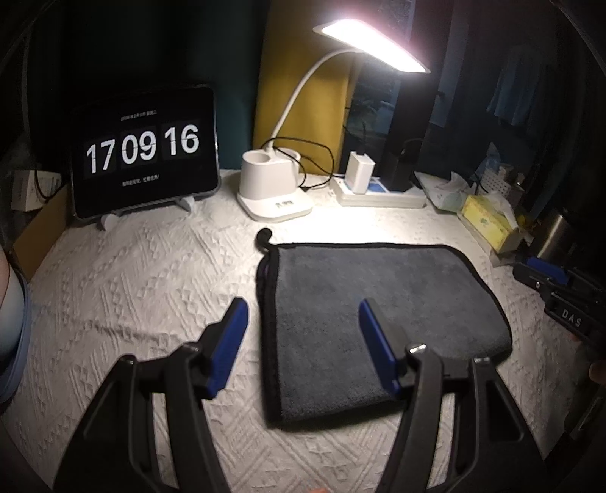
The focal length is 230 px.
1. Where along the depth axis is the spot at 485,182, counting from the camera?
It's 433 mm away.
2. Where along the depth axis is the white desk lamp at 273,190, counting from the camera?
It's 340 mm away.
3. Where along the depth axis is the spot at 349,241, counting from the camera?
It's 315 mm away.
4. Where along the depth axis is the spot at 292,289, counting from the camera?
It's 224 mm away.
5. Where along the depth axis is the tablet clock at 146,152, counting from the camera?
It's 269 mm away.
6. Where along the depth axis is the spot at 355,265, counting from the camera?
It's 271 mm away.
